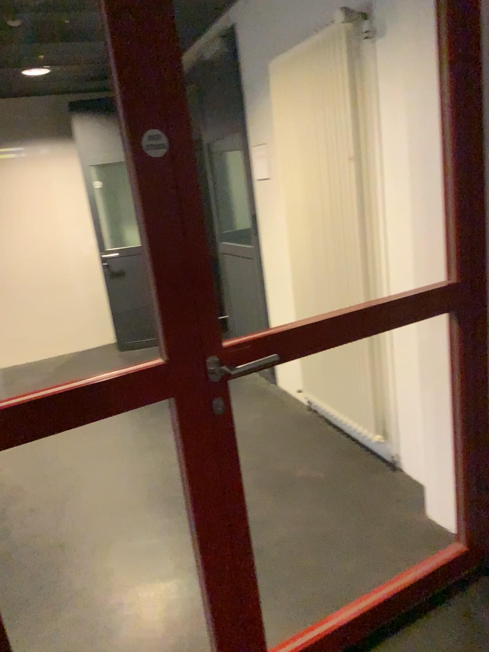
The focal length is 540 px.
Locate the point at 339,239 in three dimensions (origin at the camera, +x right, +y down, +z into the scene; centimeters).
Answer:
(47, -39, 265)

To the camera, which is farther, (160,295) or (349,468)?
(349,468)

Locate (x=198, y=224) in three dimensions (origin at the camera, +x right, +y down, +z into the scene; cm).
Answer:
(-11, -22, 128)

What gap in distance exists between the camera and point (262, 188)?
3576mm

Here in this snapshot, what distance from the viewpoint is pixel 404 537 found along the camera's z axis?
223 centimetres

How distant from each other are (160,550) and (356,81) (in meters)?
2.20

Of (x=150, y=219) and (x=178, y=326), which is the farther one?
(x=178, y=326)

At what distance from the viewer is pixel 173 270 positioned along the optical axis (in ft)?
4.13

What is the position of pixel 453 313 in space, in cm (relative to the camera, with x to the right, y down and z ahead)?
(69, -2, 176)

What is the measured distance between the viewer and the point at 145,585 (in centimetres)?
215

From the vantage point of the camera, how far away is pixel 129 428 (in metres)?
3.72

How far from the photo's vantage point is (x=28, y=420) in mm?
1178

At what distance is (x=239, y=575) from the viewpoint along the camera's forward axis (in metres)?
1.46

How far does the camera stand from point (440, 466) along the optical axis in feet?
7.26

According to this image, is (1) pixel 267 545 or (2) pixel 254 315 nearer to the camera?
(1) pixel 267 545

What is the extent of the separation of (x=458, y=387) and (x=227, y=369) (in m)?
0.90

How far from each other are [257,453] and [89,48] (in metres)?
2.87

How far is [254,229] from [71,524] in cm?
215

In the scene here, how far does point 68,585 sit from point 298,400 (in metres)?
1.88

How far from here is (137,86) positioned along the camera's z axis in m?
1.17

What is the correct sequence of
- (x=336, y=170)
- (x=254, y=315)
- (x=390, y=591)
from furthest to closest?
(x=254, y=315)
(x=336, y=170)
(x=390, y=591)

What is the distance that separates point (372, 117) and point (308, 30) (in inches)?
21.8

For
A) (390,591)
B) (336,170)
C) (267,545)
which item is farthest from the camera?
(336,170)
